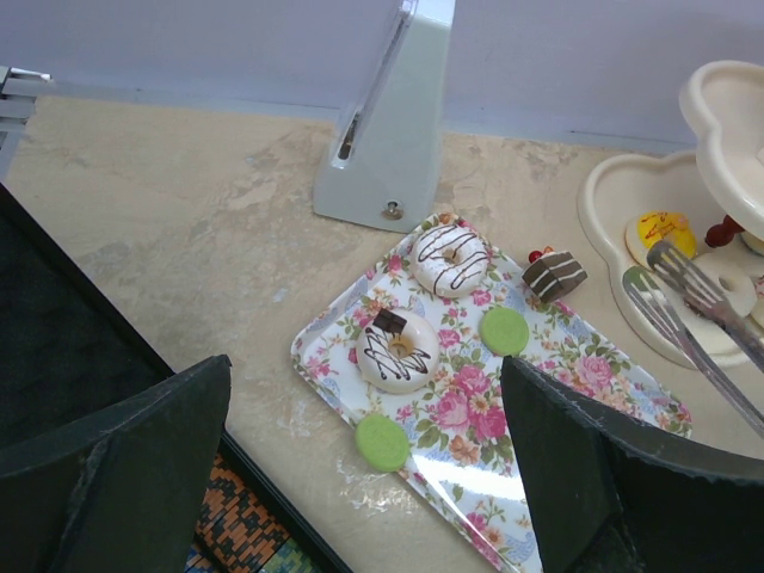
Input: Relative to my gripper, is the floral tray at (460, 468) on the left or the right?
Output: right
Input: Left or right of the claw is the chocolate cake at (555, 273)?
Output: right
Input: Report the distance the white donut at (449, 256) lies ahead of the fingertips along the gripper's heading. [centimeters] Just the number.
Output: 21
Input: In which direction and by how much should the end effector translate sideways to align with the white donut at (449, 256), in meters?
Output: 0.06 right
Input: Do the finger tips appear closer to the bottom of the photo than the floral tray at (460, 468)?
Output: no
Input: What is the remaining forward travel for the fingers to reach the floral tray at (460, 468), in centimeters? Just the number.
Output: 6
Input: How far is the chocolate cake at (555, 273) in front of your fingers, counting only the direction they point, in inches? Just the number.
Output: 8
